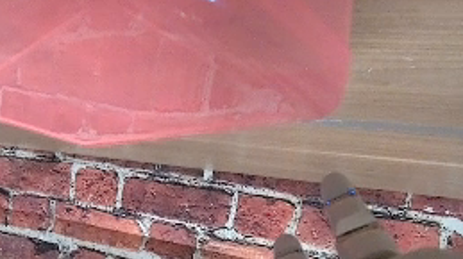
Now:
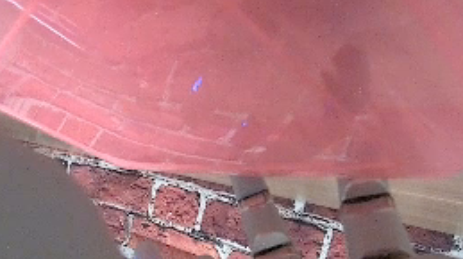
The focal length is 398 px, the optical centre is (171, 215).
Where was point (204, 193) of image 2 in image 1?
[121, 172]
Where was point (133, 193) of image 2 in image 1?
[53, 179]
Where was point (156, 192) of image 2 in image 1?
[75, 175]
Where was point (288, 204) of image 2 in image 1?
[198, 174]
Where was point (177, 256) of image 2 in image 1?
[102, 234]
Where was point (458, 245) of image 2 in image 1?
hidden
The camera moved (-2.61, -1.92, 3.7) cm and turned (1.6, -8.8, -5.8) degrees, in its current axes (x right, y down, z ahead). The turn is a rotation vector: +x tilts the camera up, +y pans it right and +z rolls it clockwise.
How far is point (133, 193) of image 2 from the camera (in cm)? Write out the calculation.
Match in image 1: (53, 179)
Lens distortion: small
With the camera's turn undone = (53, 179) rotated by (-1.6, 8.8, 5.8) degrees = (121, 183)
Parallax in x = 121 - 133 = -12 px
Pixels from centre = 121 - 171 = -50 px
Depth = (focal length × move right - pixels from centre × move ahead) / parallax = (398 × (-2.61) - (-50) × 3.7) / (-12) = (-1038.78 - (-185)) / (-12) = -853.78 / (-12) = 71.1 cm
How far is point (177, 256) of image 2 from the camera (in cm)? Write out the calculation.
Match in image 1: (102, 234)
Lens distortion: small
With the camera's turn undone = (102, 234) rotated by (-1.6, 8.8, 5.8) degrees = (162, 241)
Parallax in x = 162 - 177 = -15 px
Pixels from centre = 162 - 171 = -9 px
Depth = (focal length × move right - pixels from centre × move ahead) / parallax = (398 × (-2.61) - (-9) × 3.7) / (-15) = (-1038.78 - (-33.3)) / (-15) = -1005.48 / (-15) = 67.0 cm
